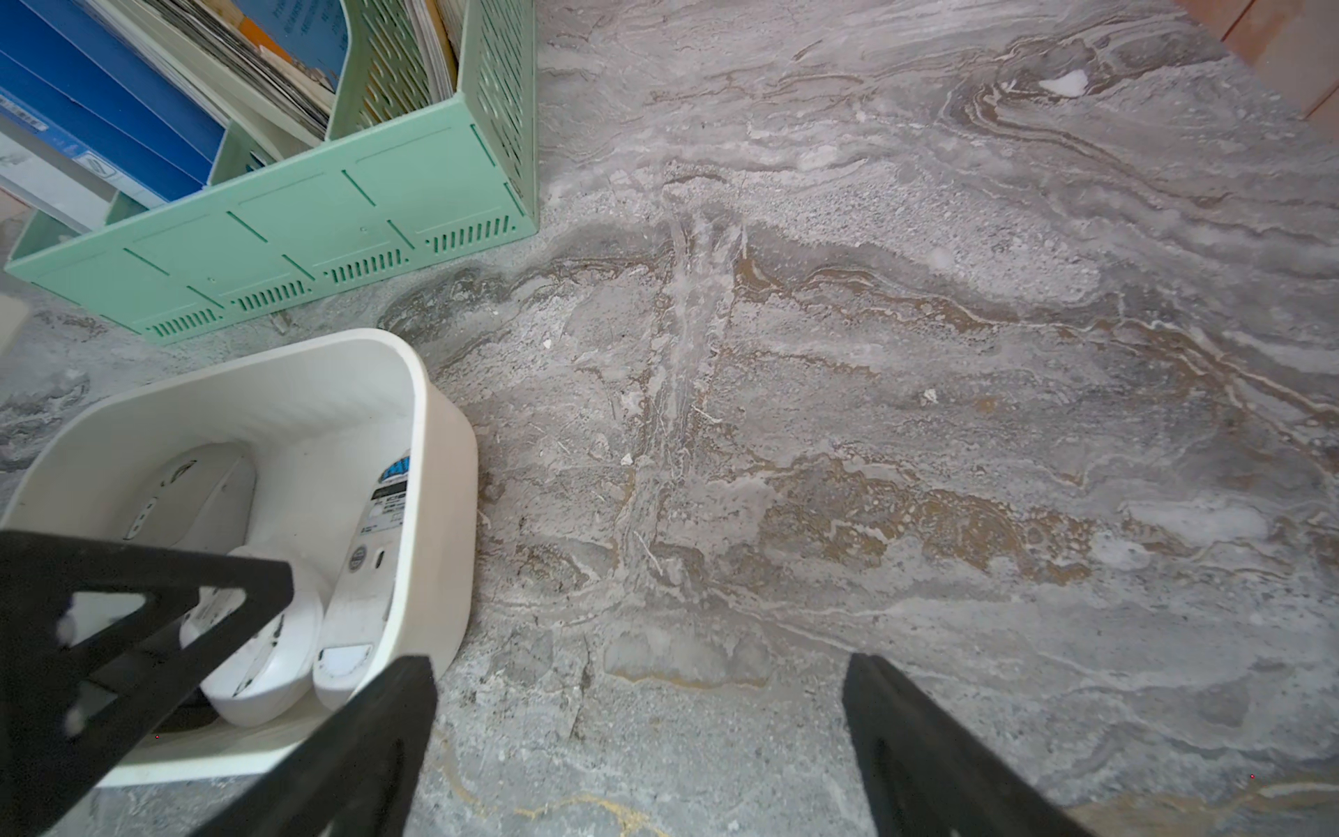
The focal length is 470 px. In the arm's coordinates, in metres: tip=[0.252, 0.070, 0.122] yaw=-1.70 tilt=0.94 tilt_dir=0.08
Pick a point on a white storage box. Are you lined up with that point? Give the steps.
White storage box: at (328, 405)
Spot straight below the gripper: (719, 666)
Gap right in the picture ≈ -0.214 m
Gap up in the picture ≈ 0.123 m
Picture right, in the arm's axes = (cos(yaw), sin(yaw)) = (cos(-1.70), sin(-1.70)) = (-0.129, -0.992)
Picture up, in the arm's axes = (-sin(yaw), cos(yaw)) = (0.992, -0.129)
Move = gap right × picture right + gap up × picture up = -0.214 × (-0.129, -0.992) + 0.123 × (0.992, -0.129) = (0.150, 0.196) m
Goal = tip + move = (0.252, 0.070) + (0.150, 0.196) = (0.402, 0.266) m
Distance to move = √(0.150² + 0.196²) = 0.247 m
Lined up (within 0.02 m)? 0.247 ≥ 0.02, so no
